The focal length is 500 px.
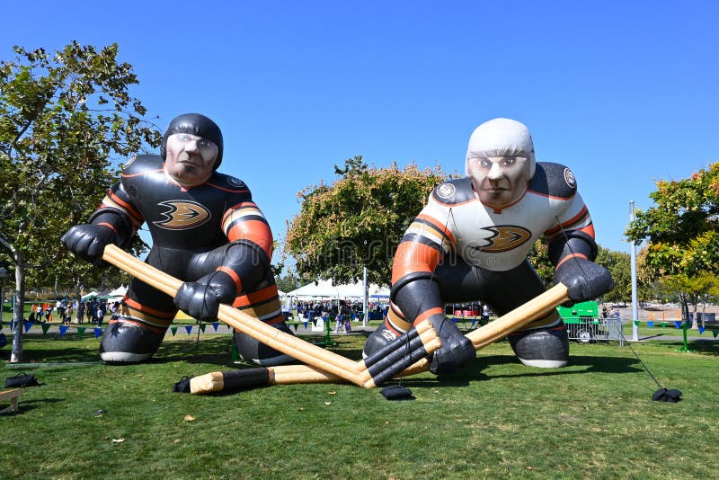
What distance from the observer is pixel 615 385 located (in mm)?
6539

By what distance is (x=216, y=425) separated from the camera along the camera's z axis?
15.0 ft

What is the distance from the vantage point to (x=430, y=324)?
19.5ft

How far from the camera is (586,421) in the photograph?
4793 millimetres

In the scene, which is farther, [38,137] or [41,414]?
[38,137]

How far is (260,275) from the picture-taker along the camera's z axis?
6.77 metres

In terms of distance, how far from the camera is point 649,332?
72.5 ft

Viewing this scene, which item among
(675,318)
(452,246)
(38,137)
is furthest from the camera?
(675,318)

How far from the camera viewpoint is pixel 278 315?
7.80 metres

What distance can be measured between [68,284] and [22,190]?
110 feet

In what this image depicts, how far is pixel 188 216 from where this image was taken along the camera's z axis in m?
7.30

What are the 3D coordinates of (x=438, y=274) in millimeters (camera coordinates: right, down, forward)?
(1172, 516, 7520)

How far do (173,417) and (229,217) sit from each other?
3.20 m

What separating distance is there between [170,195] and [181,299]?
1.87 meters

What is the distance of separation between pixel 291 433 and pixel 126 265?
3899mm

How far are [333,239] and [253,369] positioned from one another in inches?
338

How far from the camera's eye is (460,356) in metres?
5.96

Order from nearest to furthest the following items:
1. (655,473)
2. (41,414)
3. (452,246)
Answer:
1. (655,473)
2. (41,414)
3. (452,246)

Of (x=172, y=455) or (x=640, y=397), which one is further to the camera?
(x=640, y=397)

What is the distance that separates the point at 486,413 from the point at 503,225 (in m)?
2.88

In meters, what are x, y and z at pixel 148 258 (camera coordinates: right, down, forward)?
(-3.29, 0.29, 7.87)

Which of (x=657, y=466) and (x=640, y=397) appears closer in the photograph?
(x=657, y=466)

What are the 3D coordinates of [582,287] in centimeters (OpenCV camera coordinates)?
(288, 61, 651)
